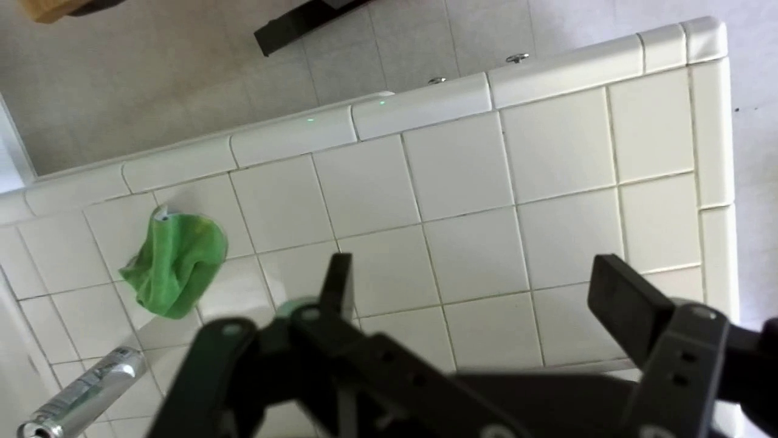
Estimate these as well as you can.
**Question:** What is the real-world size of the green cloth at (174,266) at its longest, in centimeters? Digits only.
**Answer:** 14.0

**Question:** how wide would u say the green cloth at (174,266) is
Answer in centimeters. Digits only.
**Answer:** 9.9

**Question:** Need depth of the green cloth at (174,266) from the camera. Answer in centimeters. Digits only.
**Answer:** 59.0

